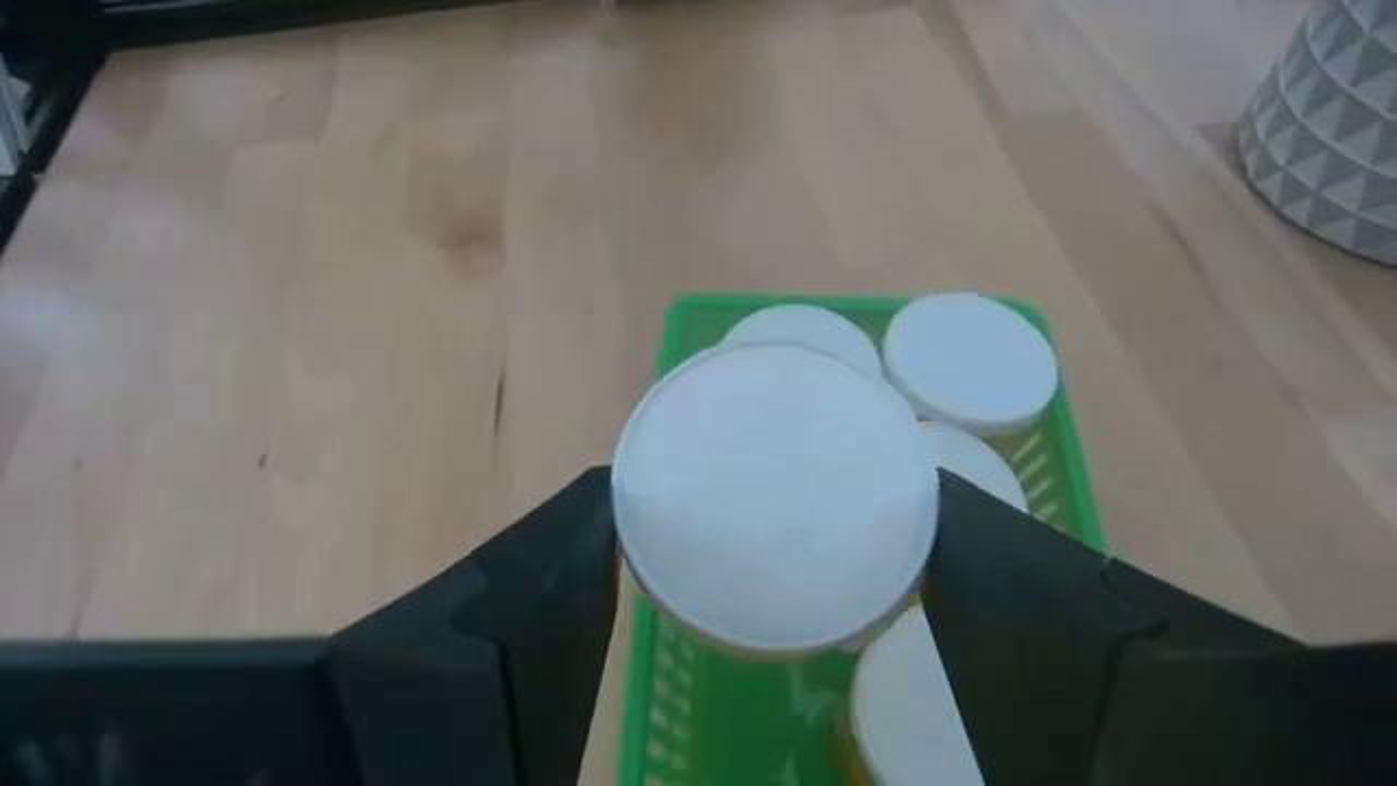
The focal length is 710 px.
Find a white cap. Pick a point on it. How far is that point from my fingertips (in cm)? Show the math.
Where the fingertips would meet: at (764, 512), depth ~ 10.9 cm
White cap: at (773, 483), depth ~ 9.8 cm
Forward = object depth - fingertip depth = 9.8 - 10.9 = -1.1 cm
Right of the fingertips ~ 0.0 cm
Down from the fingertips ~ -0.6 cm
Total distance = sqrt(forward**2 + right**2 + down**2) = sqrt((-1.1)**2 + 0.0**2 + (-0.6)**2) = 1.3 cm
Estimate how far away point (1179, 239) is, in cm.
29.7
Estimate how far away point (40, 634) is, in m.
0.228
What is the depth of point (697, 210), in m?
0.319
